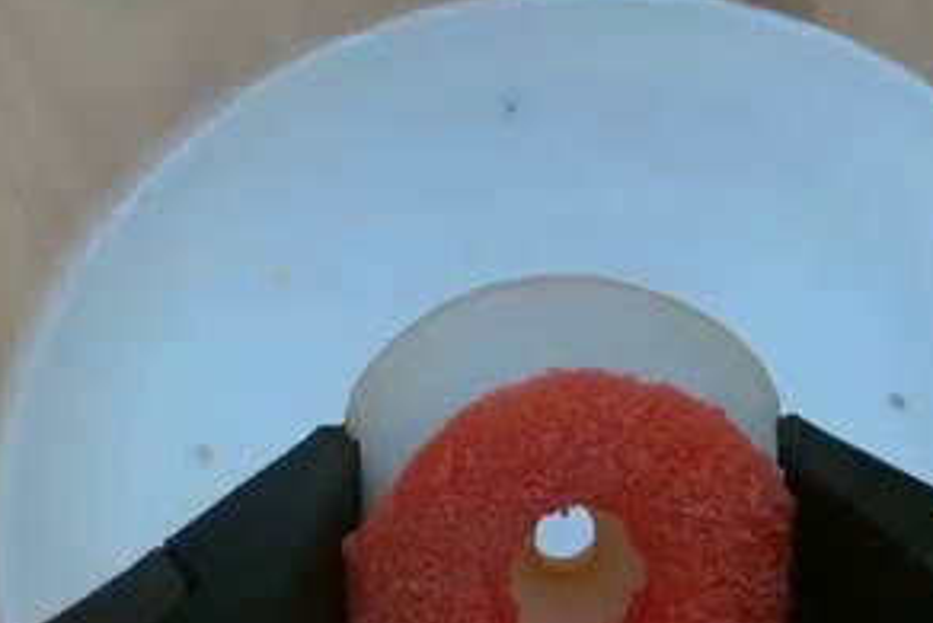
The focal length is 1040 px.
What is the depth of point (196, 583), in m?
0.070
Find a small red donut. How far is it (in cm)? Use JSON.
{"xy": [563, 583], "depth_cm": 8.8}
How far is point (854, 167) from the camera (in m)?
0.170
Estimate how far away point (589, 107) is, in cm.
17.3
